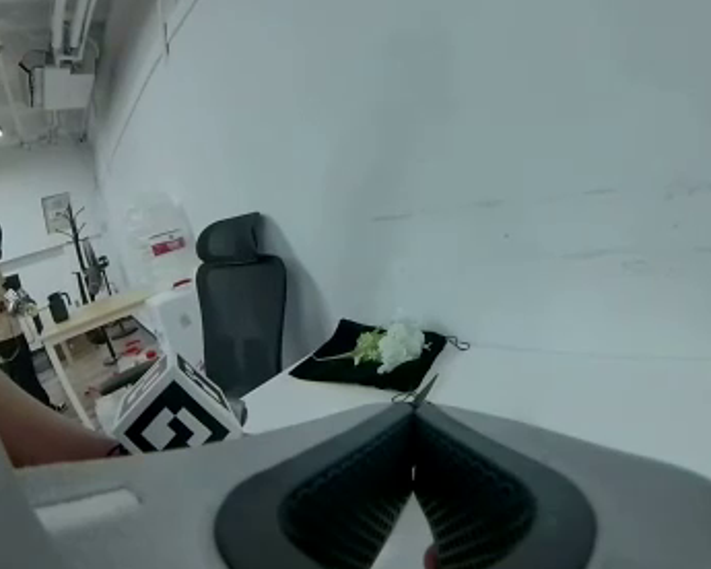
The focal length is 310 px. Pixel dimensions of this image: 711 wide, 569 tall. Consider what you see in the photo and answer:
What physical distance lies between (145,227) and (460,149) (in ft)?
5.18

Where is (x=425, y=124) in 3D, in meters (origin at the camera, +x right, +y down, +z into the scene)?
(0.134, -0.324, 0.570)

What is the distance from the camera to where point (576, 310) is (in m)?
0.49

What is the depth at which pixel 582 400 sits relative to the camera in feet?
1.34

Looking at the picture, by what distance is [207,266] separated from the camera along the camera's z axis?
48.21 inches

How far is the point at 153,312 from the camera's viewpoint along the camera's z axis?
1563mm

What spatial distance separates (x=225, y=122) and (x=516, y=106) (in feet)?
3.40

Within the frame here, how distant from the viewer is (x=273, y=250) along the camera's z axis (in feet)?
3.57

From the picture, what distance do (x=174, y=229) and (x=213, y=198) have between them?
0.43 m

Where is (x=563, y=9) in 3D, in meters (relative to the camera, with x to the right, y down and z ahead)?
(0.321, -0.451, 0.319)

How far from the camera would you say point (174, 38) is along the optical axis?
1227mm

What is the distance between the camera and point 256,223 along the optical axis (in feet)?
3.51

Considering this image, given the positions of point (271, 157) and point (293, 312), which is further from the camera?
point (293, 312)

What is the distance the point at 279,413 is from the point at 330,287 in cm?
41.5

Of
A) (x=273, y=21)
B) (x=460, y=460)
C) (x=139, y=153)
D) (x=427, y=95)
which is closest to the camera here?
(x=460, y=460)

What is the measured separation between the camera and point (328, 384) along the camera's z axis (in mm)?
678

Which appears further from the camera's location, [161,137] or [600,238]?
[161,137]

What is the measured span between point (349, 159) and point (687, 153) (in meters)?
0.69

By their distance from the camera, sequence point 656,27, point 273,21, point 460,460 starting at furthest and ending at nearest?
point 273,21, point 656,27, point 460,460

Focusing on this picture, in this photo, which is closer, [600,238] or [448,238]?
[600,238]

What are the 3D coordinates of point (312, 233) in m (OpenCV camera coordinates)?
(-0.129, -0.146, 0.917)

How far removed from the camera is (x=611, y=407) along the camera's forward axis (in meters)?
0.37

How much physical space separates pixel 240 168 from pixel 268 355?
2.174 feet
